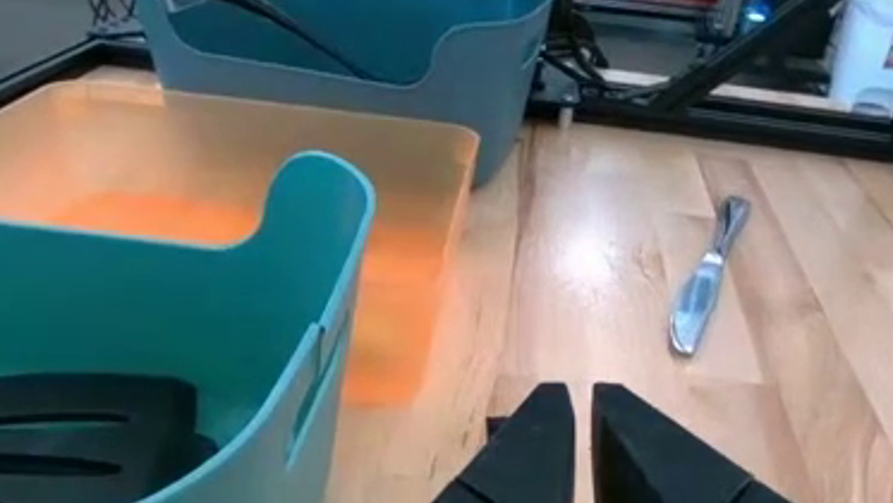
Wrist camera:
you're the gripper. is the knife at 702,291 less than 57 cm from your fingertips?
Yes.

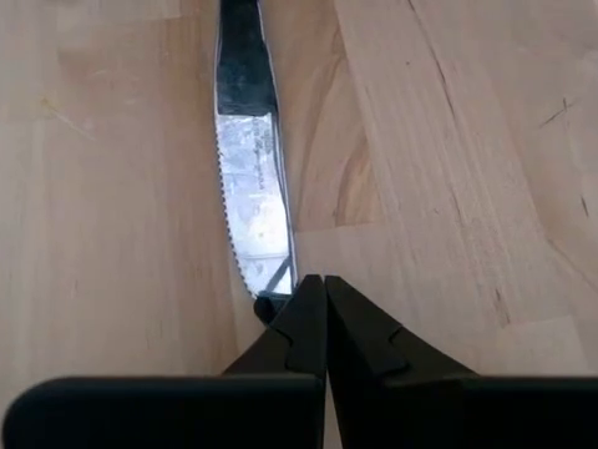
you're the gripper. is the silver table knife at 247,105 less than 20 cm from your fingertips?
Yes.

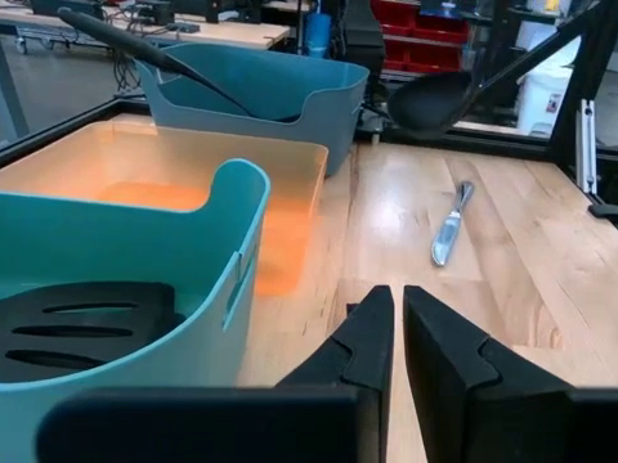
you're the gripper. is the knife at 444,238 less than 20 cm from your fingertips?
No.

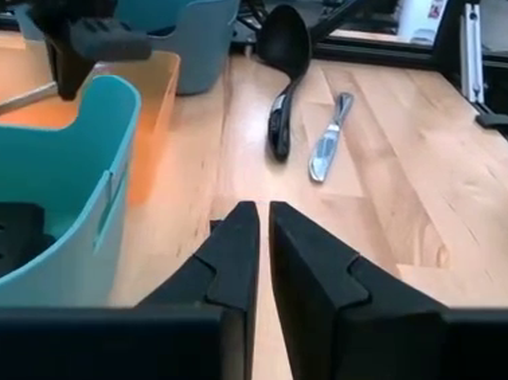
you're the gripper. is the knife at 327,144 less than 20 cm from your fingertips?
No.

